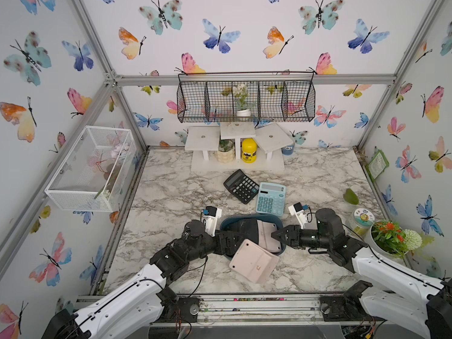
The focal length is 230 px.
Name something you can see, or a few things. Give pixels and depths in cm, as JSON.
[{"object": "green framed card", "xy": [375, 170], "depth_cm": 113.1}, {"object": "white wooden riser shelf", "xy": [203, 155], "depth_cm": 114.0}]
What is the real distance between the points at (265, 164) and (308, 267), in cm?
51.8
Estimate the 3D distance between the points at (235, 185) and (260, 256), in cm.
36.2
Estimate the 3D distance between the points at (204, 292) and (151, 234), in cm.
31.8
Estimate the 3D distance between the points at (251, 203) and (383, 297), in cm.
56.2
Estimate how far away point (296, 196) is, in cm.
104.2
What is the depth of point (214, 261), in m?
0.856
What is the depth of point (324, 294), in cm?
78.4
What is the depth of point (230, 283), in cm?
81.1
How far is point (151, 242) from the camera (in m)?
0.906
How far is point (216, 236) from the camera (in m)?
0.696
